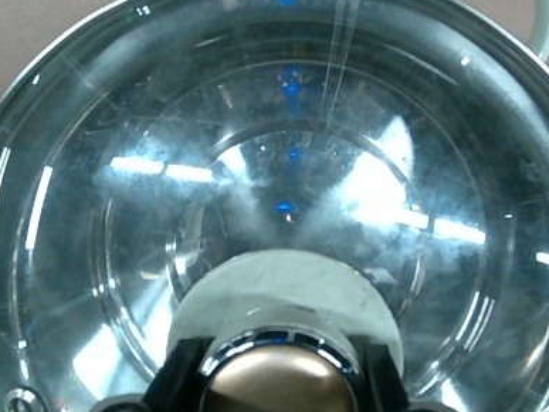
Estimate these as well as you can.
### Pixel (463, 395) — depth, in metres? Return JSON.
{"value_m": 0.192}

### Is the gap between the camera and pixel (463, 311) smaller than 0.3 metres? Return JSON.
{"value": true}

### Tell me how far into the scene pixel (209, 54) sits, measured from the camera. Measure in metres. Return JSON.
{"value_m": 0.183}

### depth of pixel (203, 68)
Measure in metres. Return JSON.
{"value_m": 0.185}

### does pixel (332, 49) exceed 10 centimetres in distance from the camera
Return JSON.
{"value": true}

